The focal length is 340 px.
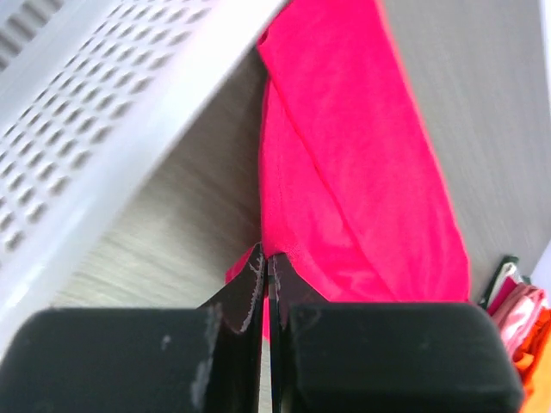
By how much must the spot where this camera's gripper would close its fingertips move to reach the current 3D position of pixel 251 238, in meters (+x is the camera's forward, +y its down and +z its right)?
(0.125, 0.006, -0.016)

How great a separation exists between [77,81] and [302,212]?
18.7 centimetres

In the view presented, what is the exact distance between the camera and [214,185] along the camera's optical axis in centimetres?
24.0

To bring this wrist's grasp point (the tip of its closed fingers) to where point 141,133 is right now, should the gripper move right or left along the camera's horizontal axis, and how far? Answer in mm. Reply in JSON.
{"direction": "left", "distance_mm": 37}

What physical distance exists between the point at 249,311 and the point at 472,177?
492mm

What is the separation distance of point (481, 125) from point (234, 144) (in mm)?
373

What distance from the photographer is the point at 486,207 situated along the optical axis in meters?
0.533

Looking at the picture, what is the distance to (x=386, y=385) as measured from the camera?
29mm

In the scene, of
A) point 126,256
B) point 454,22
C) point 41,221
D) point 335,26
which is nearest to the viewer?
point 41,221

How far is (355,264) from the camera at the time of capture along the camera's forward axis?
34.6 cm

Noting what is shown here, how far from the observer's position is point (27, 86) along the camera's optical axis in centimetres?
16.1

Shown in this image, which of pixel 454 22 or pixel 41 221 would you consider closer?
pixel 41 221

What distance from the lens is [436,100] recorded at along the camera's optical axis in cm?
36.9

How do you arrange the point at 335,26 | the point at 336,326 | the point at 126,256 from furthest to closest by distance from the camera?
the point at 335,26 → the point at 126,256 → the point at 336,326

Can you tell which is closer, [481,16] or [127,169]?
[127,169]

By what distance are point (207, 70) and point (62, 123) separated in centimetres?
6.3

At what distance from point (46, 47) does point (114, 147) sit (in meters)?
0.107

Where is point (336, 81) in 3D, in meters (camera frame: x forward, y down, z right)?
(0.276, -0.104, 0.049)

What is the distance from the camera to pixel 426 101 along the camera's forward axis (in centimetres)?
35.9

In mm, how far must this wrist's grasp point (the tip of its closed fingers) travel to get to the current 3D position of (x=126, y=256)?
116

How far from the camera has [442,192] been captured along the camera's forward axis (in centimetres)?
41.7

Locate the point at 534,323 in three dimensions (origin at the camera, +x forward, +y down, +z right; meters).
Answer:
(0.571, 0.197, 0.440)

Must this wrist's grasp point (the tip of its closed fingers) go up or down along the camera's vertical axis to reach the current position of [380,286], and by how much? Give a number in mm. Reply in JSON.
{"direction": "down", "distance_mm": 70}

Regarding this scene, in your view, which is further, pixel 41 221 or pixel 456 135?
pixel 456 135

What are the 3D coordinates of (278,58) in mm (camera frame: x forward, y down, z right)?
(237, -106, 2)

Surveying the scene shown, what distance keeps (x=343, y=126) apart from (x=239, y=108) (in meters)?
0.103

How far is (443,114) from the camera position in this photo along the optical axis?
1.266 ft
